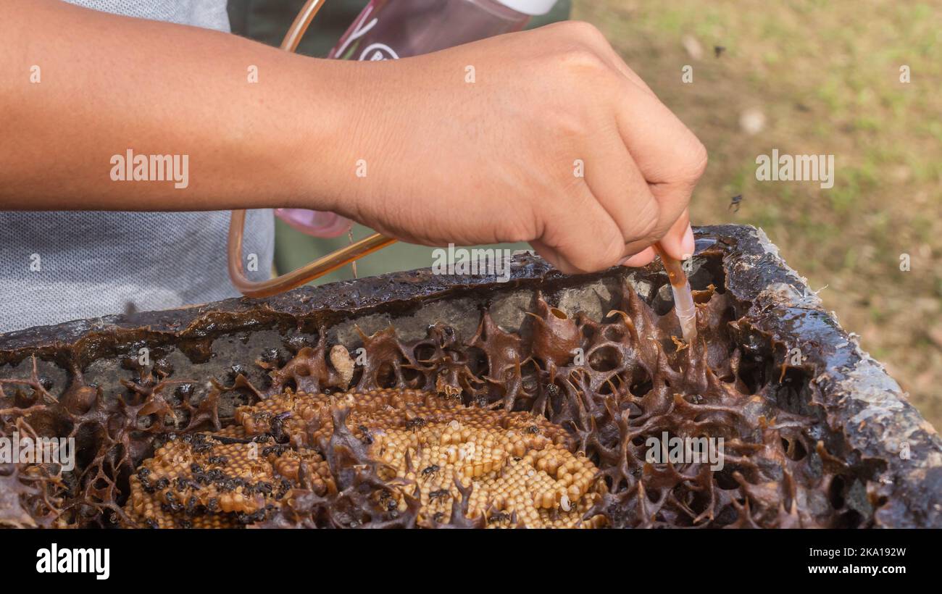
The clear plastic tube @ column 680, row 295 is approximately 0.8 cm in width.
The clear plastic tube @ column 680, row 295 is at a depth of 60.8 cm.
